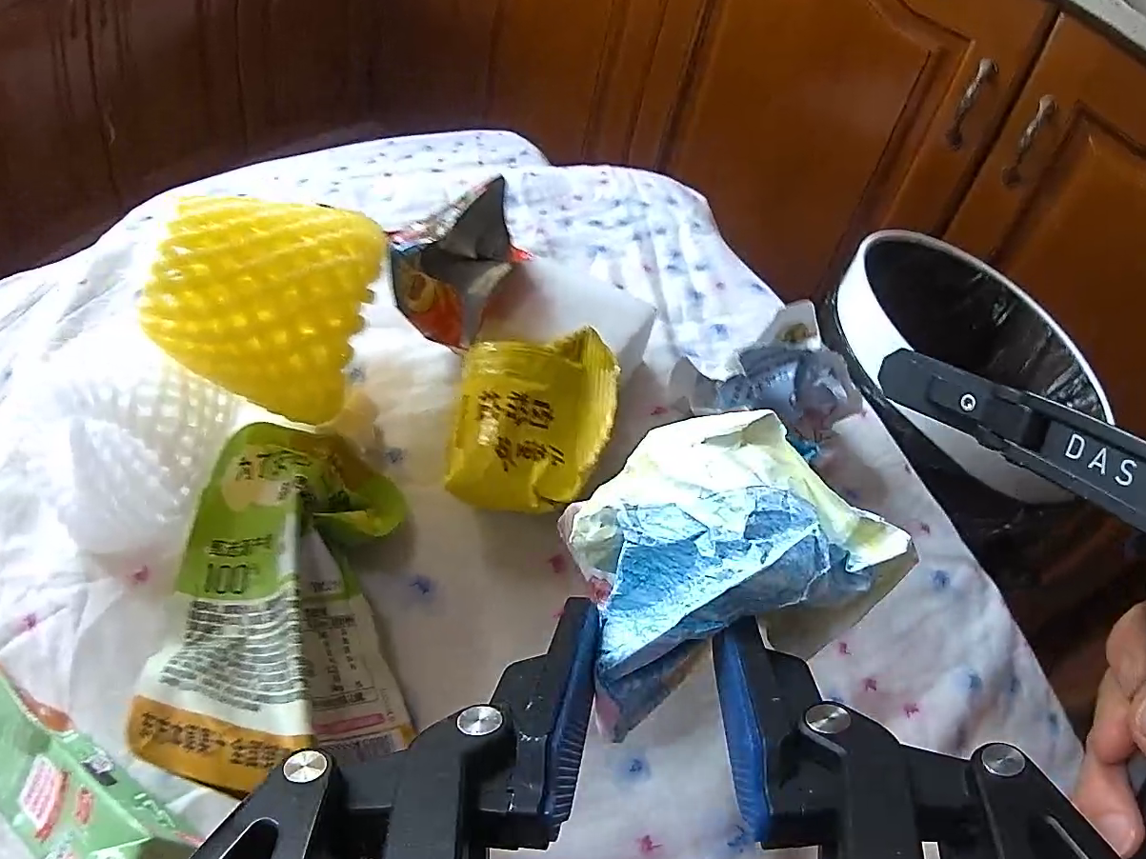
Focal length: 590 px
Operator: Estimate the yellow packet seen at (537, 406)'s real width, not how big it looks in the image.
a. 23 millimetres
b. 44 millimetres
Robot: b
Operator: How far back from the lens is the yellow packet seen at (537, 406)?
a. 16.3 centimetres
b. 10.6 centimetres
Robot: a
